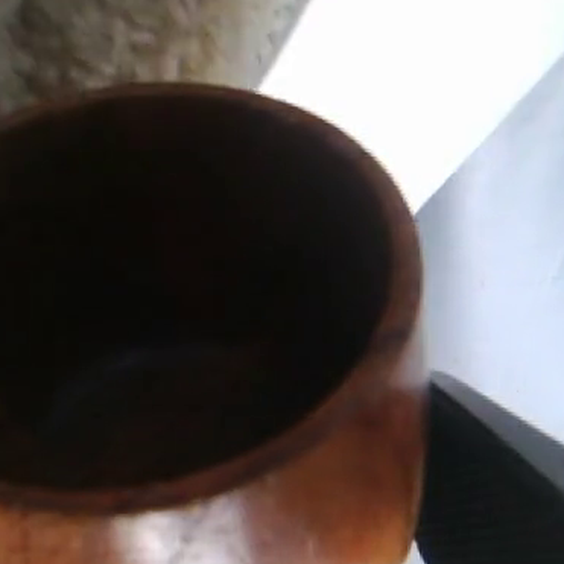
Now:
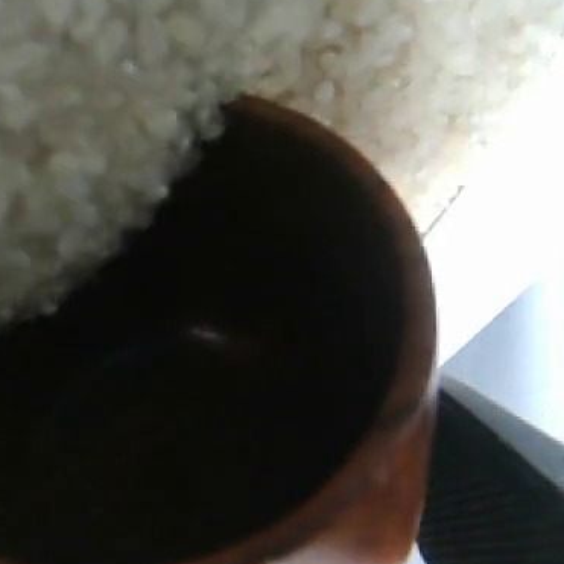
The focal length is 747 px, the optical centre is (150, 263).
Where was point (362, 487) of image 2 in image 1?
on the gripper
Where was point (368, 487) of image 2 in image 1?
on the gripper
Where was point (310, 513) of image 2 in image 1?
on the gripper
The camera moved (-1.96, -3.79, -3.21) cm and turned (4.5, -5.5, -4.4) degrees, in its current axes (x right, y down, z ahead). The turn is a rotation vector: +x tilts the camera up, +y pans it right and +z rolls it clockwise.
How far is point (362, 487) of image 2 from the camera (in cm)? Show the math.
Match in image 1: it moves with the camera, so can't triangulate
Depth ~ 7.2 cm
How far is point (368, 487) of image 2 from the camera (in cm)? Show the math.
Match in image 1: it moves with the camera, so can't triangulate
Depth ~ 7.2 cm
